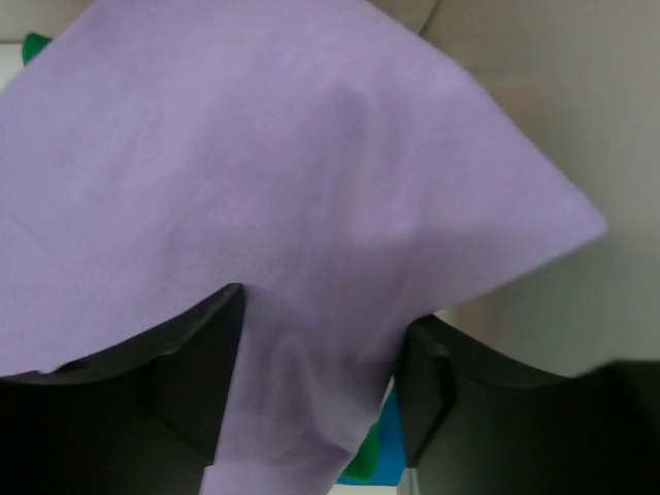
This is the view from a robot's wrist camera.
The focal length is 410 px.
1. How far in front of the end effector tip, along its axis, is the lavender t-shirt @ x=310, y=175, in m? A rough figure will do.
About 0.03m.
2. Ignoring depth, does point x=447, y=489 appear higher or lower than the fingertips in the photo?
Point x=447, y=489 is lower in the photo.
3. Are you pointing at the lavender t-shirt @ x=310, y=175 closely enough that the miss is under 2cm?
No.
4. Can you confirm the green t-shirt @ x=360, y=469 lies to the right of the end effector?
Yes.
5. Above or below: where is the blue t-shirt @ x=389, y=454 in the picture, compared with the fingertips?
The blue t-shirt @ x=389, y=454 appears below the fingertips in the picture.
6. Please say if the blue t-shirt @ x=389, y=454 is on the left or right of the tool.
From what I can see, right.
